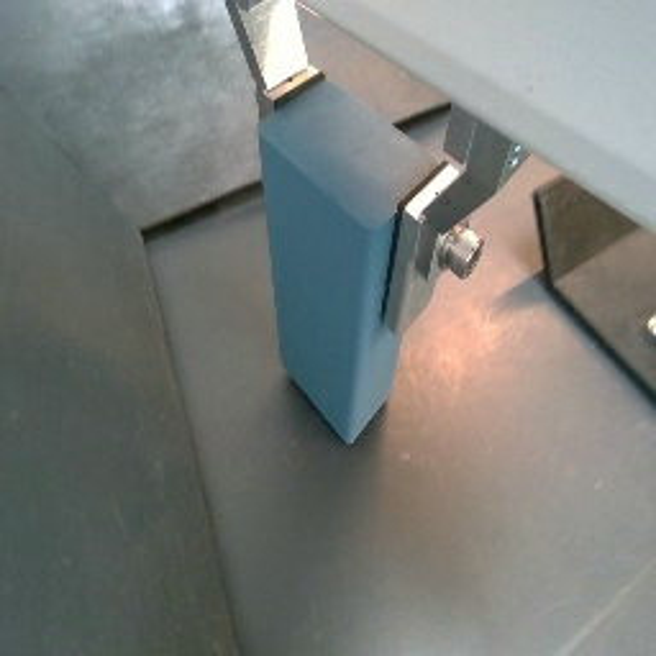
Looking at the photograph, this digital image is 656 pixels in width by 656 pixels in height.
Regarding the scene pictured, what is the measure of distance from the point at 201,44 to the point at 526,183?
0.773 feet

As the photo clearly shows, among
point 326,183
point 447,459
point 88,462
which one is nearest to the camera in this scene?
point 326,183

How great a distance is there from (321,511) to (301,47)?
0.137 metres

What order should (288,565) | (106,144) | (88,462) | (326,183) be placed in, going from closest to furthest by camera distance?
(326,183) → (88,462) → (288,565) → (106,144)

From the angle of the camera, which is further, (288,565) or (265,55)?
(288,565)

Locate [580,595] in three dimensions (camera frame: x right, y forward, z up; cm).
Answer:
(10.2, 15.5, -7.8)

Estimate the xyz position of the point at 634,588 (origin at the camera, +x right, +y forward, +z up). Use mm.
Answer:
(123, 156, -76)

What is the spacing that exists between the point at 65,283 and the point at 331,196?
0.137 metres

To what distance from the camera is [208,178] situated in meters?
0.268

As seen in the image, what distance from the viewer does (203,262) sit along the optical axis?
0.832ft

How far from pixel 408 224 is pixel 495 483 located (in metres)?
0.114

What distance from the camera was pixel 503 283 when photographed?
0.777 ft

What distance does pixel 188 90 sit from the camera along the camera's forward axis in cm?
26.3

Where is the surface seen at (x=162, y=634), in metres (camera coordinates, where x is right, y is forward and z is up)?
(-0.050, 0.127, -0.073)

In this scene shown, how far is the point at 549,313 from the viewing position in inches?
8.83

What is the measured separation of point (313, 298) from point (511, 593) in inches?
4.58

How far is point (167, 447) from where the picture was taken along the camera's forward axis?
0.172 metres

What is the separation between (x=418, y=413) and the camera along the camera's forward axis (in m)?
0.196

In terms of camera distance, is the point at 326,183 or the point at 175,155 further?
the point at 175,155

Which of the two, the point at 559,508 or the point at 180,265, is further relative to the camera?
the point at 180,265

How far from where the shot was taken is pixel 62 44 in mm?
242

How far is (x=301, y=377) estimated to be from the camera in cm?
19.5

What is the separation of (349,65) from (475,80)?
0.257m
